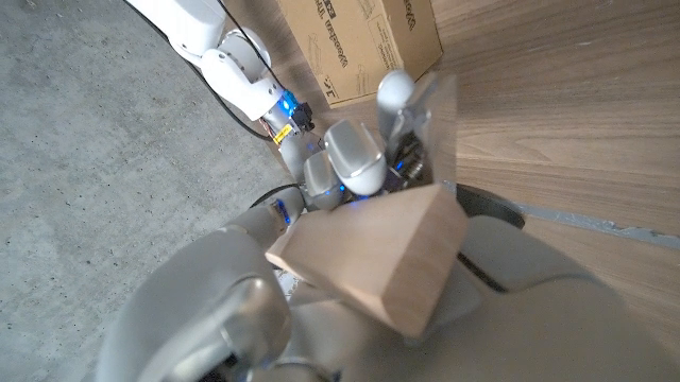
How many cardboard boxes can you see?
Just one
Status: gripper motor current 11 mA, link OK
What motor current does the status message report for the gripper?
11 mA
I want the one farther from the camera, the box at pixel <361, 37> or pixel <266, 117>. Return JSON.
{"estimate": "pixel <266, 117>"}
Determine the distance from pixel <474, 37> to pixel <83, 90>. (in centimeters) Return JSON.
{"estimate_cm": 83.7}
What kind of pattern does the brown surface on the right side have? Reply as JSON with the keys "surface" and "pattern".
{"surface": "brown surface on the right", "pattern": "wood grain"}
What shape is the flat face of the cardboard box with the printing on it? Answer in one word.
Rectangular
